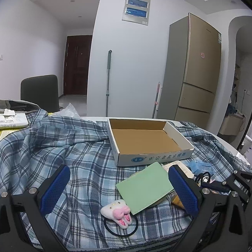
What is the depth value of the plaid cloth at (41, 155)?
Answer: Estimated at 22.5 centimetres.
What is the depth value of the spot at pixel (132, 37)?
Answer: Estimated at 115.1 centimetres.
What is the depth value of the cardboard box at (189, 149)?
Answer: Estimated at 30.8 centimetres.
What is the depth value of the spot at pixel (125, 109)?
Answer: Estimated at 153.8 centimetres.
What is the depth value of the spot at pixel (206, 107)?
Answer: Estimated at 115.1 centimetres.
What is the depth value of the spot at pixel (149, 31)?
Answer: Estimated at 112.4 centimetres.
